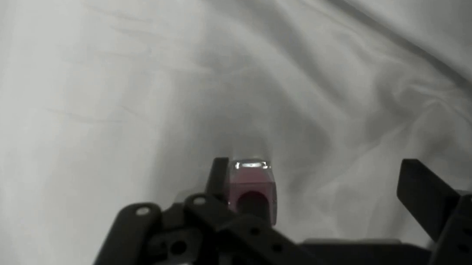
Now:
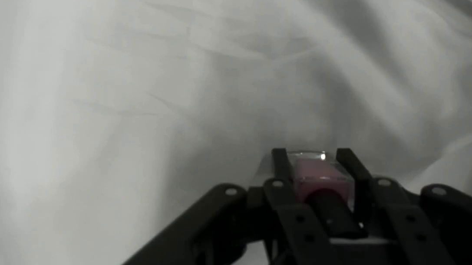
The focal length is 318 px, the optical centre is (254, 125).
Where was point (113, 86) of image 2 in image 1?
[87, 99]
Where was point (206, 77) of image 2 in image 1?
[166, 90]
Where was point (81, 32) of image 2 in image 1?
[59, 54]
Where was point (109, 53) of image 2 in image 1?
[83, 71]
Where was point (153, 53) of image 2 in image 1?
[120, 70]
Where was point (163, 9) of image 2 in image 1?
[127, 34]
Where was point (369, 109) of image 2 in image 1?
[303, 113]
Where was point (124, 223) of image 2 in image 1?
[100, 214]
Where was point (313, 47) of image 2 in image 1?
[255, 63]
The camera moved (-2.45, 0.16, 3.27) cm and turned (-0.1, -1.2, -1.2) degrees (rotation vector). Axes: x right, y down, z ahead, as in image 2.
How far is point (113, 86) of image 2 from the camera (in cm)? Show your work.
Same point in image 1: (87, 99)
Lens distortion: small
With the camera's turn undone = (87, 99) rotated by (0.1, 1.2, 1.2) degrees = (96, 95)
Shift in x = 96 - 113 = -17 px
Pixels from centre = 96 - 254 = -158 px
Depth = (focal length * move right - pixels from centre * move ahead) / shift = (318 * (-2.45) - (-158) * 3.27) / (-17) = (-779.1 - (-516.66)) / (-17) = -262.44 / (-17) = 15.4 cm
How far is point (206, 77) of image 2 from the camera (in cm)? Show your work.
Same point in image 1: (166, 90)
Lens distortion: small
With the camera's turn undone = (166, 90) rotated by (0.1, 1.2, 1.2) degrees = (174, 88)
Shift in x = 174 - 206 = -32 px
Pixels from centre = 174 - 254 = -80 px
Depth = (focal length * move right - pixels from centre * move ahead) / shift = (318 * (-2.45) - (-80) * 3.27) / (-32) = (-779.1 - (-261.6)) / (-32) = -517.5 / (-32) = 16.2 cm
